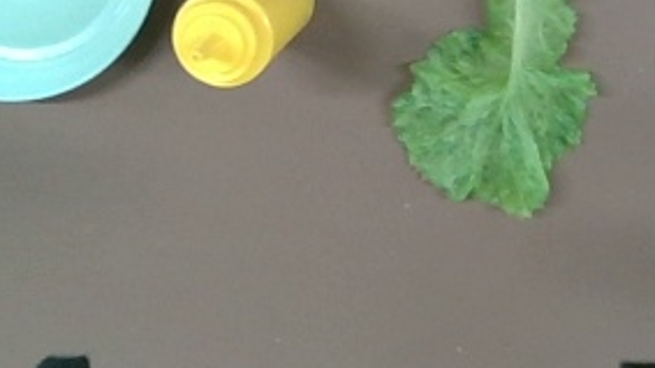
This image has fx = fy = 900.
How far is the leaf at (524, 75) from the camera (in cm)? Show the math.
Actual size: about 14.0 cm
Opposite edges: (438, 185), (575, 13)
Apparent size = sqrt((575 - 438)^2 + (185 - 13)^2) = 220 px
Depth = focal length * actual size / apparent size = 900 * 14.0 / 220 = 57.3 cm
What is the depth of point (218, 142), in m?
0.579
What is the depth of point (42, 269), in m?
0.600
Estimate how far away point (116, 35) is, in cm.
54.4
